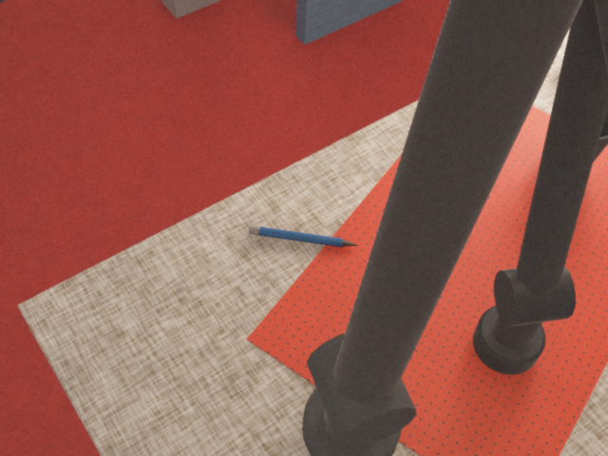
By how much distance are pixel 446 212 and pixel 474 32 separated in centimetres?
13.3

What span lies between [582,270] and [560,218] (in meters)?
0.286

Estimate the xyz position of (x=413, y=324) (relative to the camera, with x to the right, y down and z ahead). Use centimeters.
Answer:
(8.4, 7.4, 59.8)

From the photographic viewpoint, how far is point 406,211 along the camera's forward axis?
0.500m

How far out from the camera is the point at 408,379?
0.887 metres

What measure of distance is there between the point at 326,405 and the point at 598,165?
1.882ft

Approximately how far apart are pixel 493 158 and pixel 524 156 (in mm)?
671

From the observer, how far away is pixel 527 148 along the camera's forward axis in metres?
1.094

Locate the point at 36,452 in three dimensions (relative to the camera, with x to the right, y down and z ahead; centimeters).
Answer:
(-60.3, 50.7, 176.5)

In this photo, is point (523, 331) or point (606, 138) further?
point (606, 138)

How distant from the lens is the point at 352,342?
65.2 cm

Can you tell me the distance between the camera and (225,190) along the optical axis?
7.253ft

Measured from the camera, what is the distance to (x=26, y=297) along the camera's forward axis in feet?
6.527

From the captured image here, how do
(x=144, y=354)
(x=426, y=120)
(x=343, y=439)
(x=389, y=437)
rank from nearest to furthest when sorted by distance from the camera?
(x=426, y=120)
(x=343, y=439)
(x=389, y=437)
(x=144, y=354)

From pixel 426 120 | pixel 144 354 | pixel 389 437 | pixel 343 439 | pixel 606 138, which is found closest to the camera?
pixel 426 120

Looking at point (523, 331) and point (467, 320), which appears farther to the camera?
point (467, 320)

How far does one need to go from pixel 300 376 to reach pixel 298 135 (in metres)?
1.520

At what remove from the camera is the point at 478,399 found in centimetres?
87.7

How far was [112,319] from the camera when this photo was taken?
918mm

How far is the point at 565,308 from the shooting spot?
796 mm

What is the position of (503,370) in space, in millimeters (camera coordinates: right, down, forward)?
(225, 162, 886)

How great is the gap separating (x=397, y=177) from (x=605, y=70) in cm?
24.4

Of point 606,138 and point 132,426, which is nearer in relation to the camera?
point 132,426
